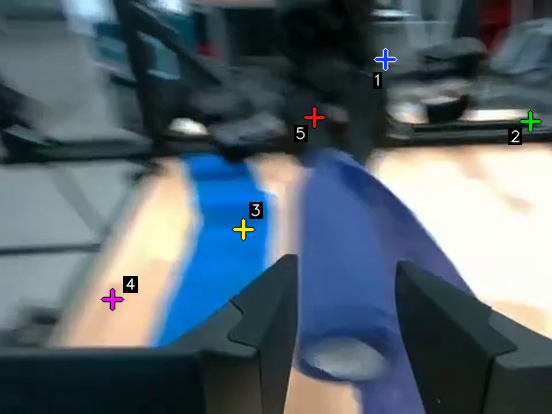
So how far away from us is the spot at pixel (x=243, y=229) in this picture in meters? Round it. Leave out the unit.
0.48
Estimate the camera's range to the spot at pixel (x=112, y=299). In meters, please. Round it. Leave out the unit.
0.40
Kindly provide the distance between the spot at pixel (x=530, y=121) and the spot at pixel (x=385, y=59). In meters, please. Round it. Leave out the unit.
0.64
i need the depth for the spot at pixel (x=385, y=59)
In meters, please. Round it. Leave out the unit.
0.23
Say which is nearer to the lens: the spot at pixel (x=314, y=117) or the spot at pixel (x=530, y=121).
spot at pixel (x=314, y=117)
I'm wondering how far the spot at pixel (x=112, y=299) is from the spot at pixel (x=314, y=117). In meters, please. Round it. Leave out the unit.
0.30
